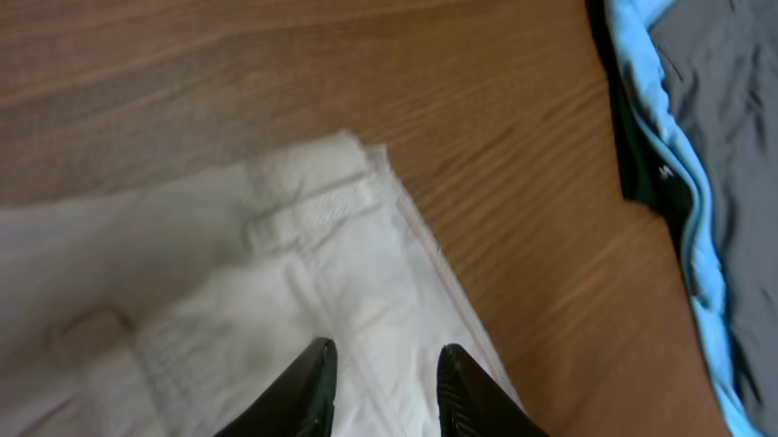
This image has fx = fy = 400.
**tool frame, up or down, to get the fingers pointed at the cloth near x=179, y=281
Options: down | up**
down

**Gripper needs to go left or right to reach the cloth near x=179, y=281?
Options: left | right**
left

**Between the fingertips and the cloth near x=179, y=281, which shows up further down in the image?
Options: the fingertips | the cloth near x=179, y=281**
the fingertips

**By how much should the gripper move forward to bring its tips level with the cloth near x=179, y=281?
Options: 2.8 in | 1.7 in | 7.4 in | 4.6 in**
2.8 in

